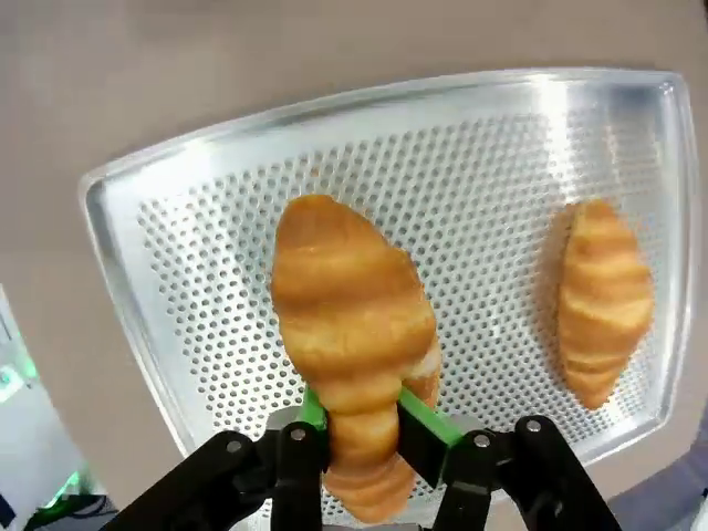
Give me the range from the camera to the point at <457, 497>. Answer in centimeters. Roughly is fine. About 8cm.
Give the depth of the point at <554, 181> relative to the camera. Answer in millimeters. About 219mm.
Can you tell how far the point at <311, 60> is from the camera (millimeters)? About 192mm.
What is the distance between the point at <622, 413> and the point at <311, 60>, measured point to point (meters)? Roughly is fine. About 0.36m.
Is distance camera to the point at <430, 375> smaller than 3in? Nope.
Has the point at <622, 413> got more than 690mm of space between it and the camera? Nope.
